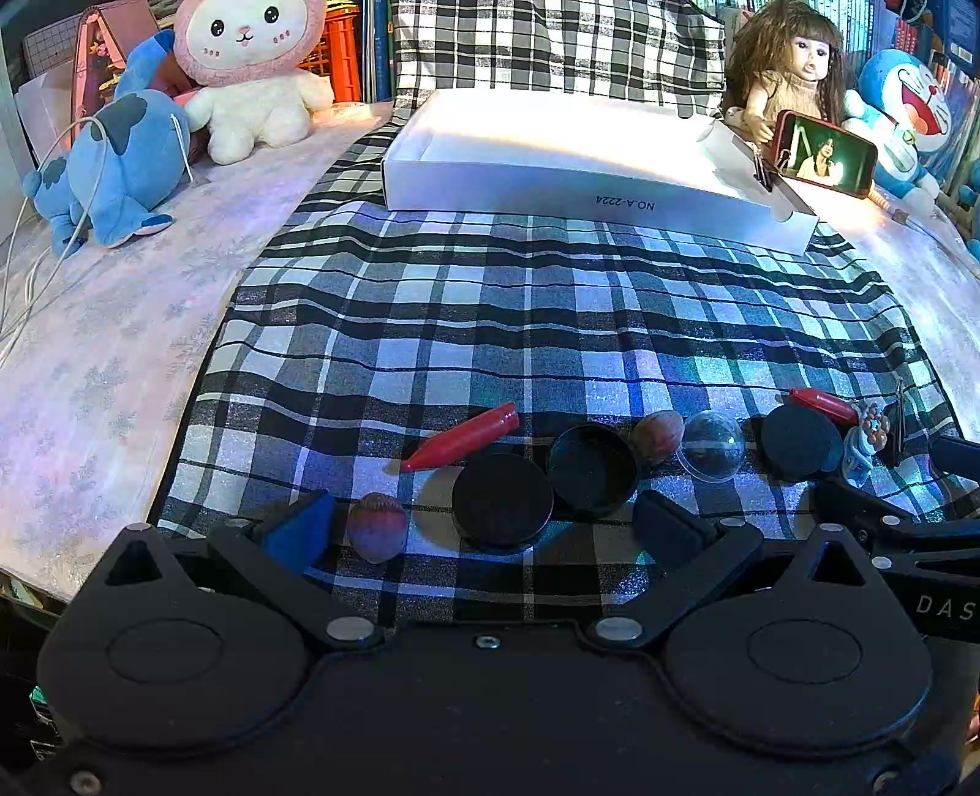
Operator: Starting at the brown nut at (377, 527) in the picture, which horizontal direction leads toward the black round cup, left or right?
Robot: right
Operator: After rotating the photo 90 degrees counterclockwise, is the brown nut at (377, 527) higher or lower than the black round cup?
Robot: lower
